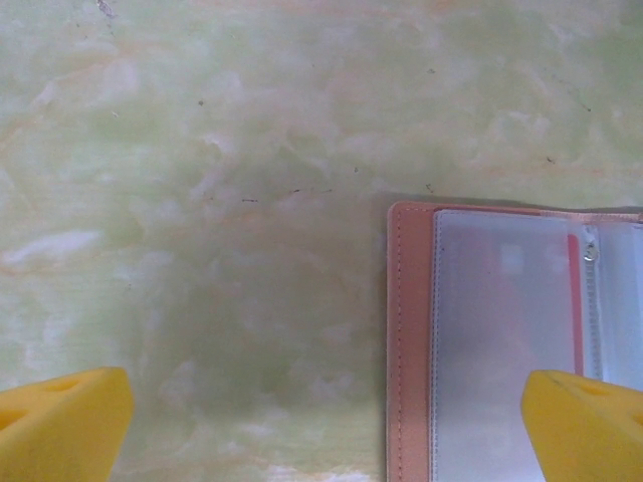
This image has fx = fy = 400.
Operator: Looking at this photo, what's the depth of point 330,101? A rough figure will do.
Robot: That's 15 centimeters.
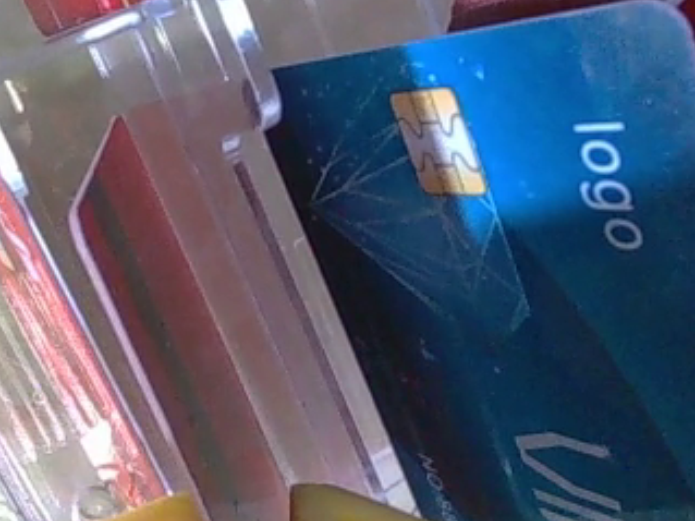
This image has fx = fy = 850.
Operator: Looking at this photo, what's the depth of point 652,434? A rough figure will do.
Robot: That's 8 centimeters.
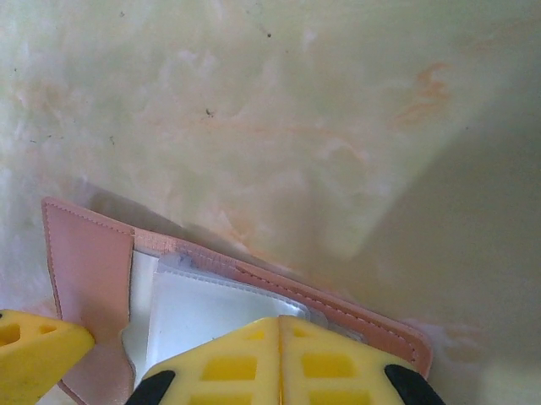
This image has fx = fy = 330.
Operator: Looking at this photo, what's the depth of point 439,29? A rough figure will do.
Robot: That's 7 centimeters.
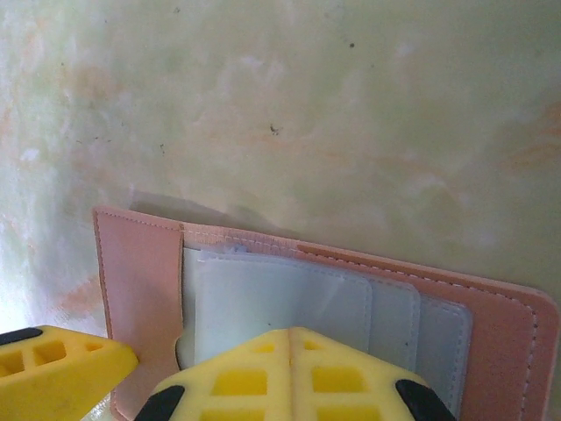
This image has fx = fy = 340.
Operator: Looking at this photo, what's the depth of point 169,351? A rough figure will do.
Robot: That's 13 centimeters.
